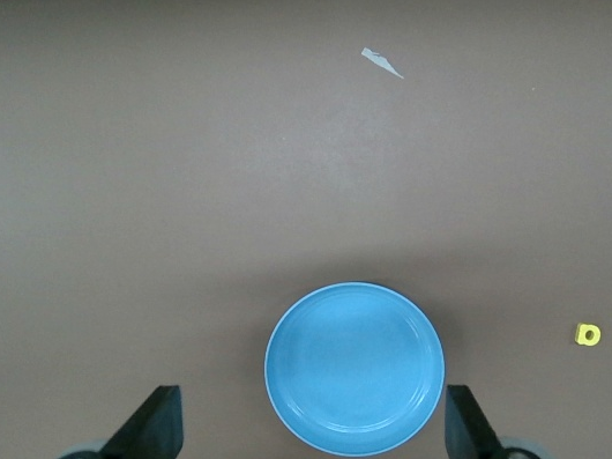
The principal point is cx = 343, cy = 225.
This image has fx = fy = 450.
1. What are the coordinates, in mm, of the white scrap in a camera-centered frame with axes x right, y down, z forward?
37, -183, 488
